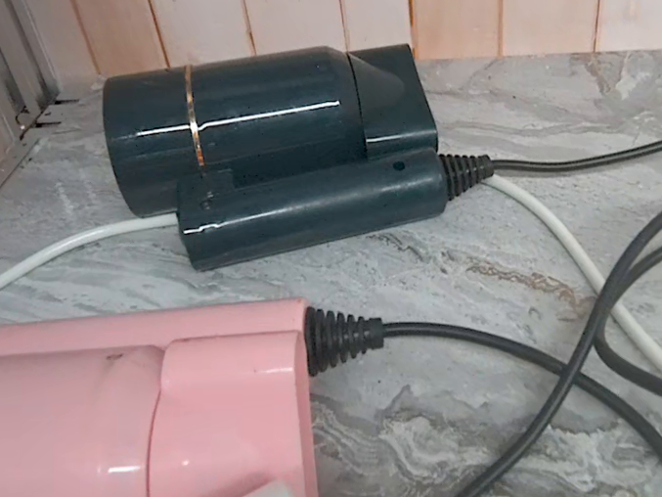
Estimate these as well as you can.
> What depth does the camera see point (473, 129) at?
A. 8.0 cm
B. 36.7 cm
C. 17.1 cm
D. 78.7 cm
B
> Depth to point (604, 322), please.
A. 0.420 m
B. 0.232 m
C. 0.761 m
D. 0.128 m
B
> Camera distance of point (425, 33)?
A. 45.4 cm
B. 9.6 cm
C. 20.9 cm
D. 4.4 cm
A
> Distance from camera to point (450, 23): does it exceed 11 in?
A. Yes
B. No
A
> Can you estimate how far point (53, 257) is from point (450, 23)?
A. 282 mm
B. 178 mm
A
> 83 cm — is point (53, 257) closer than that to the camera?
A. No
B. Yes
B
